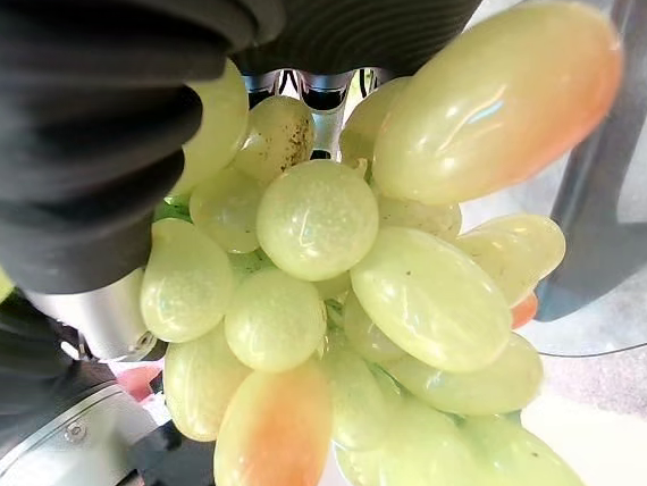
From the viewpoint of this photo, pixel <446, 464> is 7.5cm away.
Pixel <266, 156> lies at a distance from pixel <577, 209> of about 58.3cm.
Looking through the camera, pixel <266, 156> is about 9.0cm away.
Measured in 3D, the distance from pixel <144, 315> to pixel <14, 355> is 5.4cm.
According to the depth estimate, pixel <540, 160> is 8.0cm from the camera.
